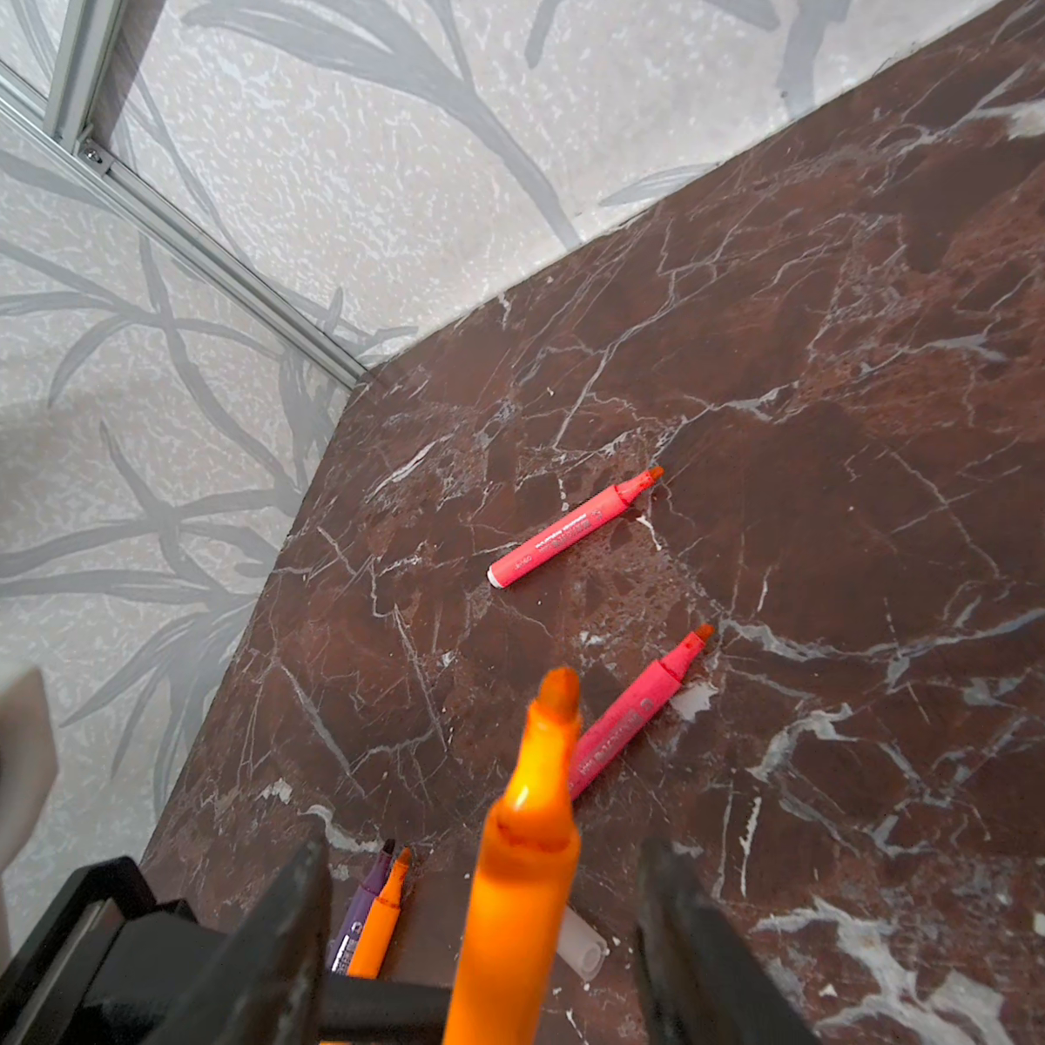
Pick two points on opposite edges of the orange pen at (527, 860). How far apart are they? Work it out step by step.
Actual size ≈ 1.5 cm
Edges: (479, 850), (575, 871)
Size in pixels = √((575 - 479)² + (871 - 850)²) = 98 px
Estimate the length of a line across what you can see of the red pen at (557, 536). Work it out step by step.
Actual size ≈ 12.1 cm
Edges: (489, 580), (662, 469)
Size in pixels = √((662 - 489)² + (580 - 469)²) = 206 px
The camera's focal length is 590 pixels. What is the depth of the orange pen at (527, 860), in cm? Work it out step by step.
Distance from the camera = focal length × actual size / size in pixels = 590 × 1.5 / 98 = 9.0 cm
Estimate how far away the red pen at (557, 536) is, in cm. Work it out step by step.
Distance from the camera = focal length × actual size / size in pixels = 590 × 12.1 / 206 = 34.7 cm
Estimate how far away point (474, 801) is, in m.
0.32
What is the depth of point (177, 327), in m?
0.71
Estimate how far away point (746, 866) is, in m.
0.21
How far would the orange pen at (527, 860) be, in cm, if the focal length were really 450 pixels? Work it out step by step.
Distance from the camera = focal length × actual size / size in pixels = 450 × 1.5 / 98 = 6.9 cm
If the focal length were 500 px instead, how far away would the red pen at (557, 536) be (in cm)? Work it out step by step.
Distance from the camera = focal length × actual size / size in pixels = 500 × 12.1 / 206 = 29.4 cm
